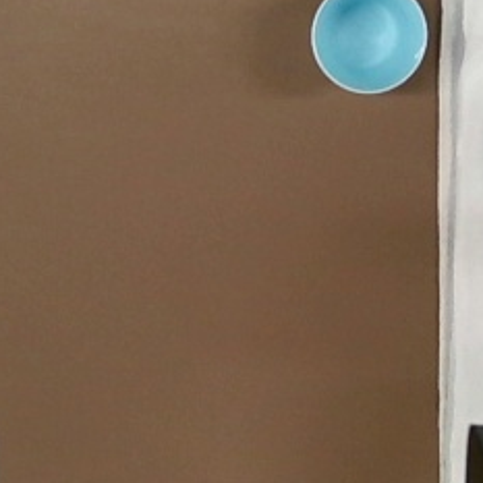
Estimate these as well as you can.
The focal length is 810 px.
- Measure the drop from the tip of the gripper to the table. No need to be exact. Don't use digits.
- Forty-seven centimetres.
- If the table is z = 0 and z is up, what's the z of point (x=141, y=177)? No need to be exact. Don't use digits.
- Zero centimetres.
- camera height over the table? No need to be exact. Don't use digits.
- Sixty-two centimetres.
